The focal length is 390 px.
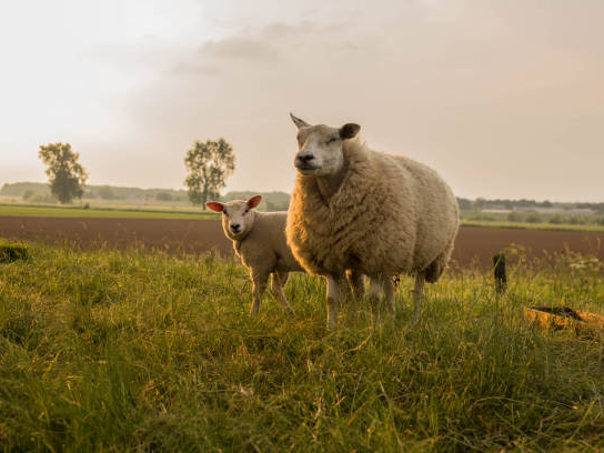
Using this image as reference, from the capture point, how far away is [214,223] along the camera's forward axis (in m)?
43.5

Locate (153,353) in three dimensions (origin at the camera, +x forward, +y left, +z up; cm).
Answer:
(348, 131, -113)

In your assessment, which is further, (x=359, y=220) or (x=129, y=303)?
(x=129, y=303)

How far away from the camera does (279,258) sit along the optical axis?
19.3ft

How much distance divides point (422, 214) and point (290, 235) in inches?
63.3

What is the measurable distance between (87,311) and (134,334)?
1.10m

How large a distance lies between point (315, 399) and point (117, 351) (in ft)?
5.92

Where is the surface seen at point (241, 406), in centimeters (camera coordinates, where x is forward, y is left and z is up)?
(274, 42, -126)

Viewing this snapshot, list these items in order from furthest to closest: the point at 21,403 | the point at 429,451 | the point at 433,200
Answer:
1. the point at 433,200
2. the point at 21,403
3. the point at 429,451

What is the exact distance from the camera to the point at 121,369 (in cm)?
300

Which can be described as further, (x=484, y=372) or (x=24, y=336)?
(x=24, y=336)

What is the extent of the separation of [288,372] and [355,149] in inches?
99.0

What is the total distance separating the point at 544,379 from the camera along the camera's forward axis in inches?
116

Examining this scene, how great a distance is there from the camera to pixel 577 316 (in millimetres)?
4908

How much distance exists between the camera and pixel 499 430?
8.41ft

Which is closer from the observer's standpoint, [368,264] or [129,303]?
[368,264]

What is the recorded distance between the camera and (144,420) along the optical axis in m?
2.44

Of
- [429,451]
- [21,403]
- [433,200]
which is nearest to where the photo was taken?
[429,451]

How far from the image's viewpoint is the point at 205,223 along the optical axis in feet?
149

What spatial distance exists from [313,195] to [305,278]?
8.59ft

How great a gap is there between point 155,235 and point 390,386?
83.5ft

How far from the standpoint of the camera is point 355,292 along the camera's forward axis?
462 cm

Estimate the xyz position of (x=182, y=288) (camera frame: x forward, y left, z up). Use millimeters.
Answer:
(6723, 2040, -1056)
